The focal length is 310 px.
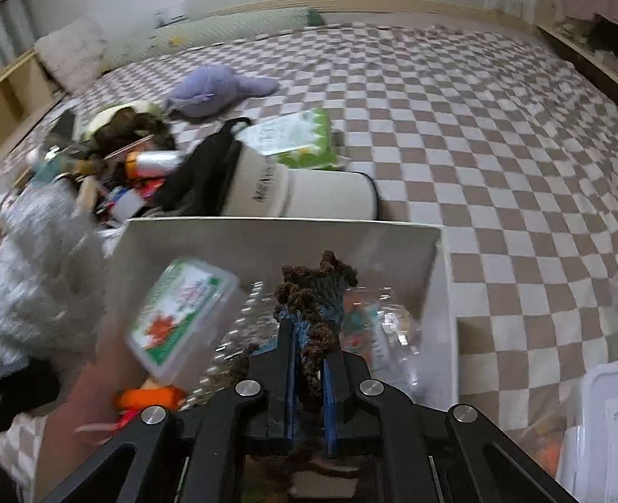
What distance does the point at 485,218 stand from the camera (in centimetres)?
31.9

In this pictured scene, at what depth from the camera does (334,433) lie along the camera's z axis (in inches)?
2.70

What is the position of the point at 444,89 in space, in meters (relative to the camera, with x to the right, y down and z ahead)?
(0.268, -0.319, 0.502)

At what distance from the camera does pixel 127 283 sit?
23.0cm

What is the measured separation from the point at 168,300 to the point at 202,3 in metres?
1.184

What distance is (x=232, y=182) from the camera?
259 mm

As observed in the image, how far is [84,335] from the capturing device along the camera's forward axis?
0.229 ft

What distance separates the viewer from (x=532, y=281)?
26.3 centimetres

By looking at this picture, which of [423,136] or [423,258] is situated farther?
[423,136]

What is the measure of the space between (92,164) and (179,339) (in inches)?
15.32

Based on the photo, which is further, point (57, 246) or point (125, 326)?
point (125, 326)

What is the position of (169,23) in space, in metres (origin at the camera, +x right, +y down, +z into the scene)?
(-0.556, -0.909, 0.876)

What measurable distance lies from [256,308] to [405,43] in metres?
0.803

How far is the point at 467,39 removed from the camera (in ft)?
2.193

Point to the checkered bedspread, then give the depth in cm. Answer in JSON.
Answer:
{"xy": [477, 118], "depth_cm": 43.8}

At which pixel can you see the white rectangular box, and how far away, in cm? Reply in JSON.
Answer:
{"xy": [445, 286], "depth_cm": 16.5}

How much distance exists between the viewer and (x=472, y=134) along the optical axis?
41.5 centimetres

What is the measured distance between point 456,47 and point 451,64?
5.68 inches

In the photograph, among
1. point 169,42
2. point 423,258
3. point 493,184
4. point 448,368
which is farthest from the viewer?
point 169,42
